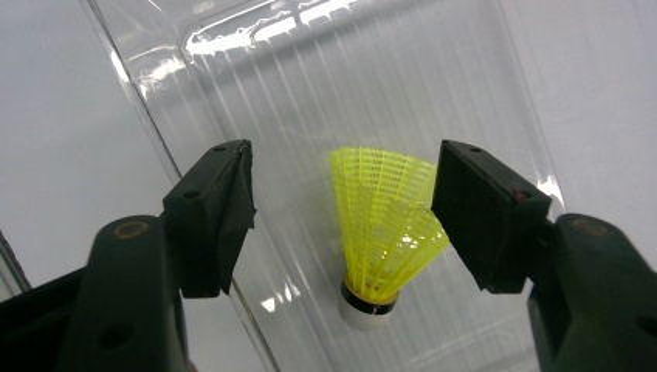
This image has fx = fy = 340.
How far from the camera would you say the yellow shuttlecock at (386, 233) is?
14.7 centimeters
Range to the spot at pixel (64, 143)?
15.5 centimeters
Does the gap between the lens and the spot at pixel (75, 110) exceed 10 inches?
no
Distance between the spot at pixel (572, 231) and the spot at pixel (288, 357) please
15.1 centimeters
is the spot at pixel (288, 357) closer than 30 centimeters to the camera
yes
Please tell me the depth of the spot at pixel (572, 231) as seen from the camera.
7.3 centimeters
